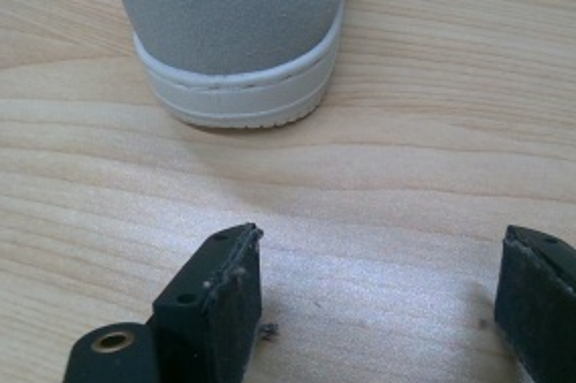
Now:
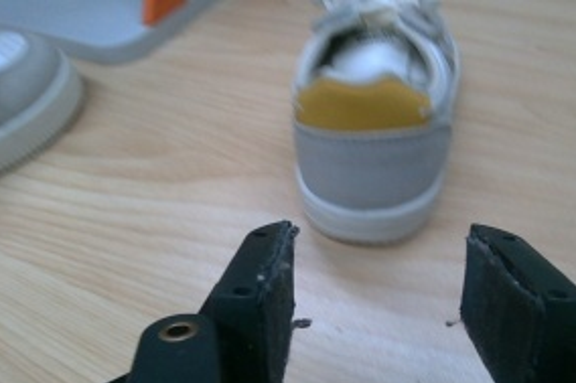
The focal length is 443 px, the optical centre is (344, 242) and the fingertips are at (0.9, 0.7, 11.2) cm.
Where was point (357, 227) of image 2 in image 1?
[229, 108]
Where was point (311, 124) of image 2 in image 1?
out of view
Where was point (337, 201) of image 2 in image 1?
[198, 73]
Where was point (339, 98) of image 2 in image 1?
out of view
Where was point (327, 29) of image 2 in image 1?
out of view
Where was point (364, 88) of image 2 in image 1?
out of view
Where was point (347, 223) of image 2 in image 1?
[215, 104]
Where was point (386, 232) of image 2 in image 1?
[269, 111]
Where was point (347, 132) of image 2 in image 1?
out of view
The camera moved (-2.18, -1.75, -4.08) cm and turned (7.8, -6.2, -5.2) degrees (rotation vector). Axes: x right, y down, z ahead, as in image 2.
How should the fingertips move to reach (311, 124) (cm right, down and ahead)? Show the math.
Same point in image 1: out of view, so can't triangulate
Depth ~ 14.6 cm
Right of the camera = (x - centre x) * depth / focal length = (311 - 344) * 14.6 / 443 = -1.1 cm
Down from the camera = (y - centre y) * depth / focal length = (124 - 242) * 14.6 / 443 = -3.9 cm
Offset = (right, down, depth) - fingertips = (-1.1, -3.9, 14.6) - (0.9, 0.7, 11.2) = (-2.0, -4.6, 3.4) cm
Is that point where the fingertips would close? no
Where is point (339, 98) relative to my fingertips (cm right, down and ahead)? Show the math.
Same point in image 1: out of view, so can't triangulate
Depth ~ 13.6 cm
Right of the camera = (x - centre x) * depth / focal length = (339 - 344) * 13.6 / 443 = -0.2 cm
Down from the camera = (y - centre y) * depth / focal length = (98 - 242) * 13.6 / 443 = -4.4 cm
Offset = (right, down, depth) - fingertips = (-0.2, -4.4, 13.6) - (0.9, 0.7, 11.2) = (-1.1, -5.1, 2.4) cm
Is that point where the fingertips would close? no
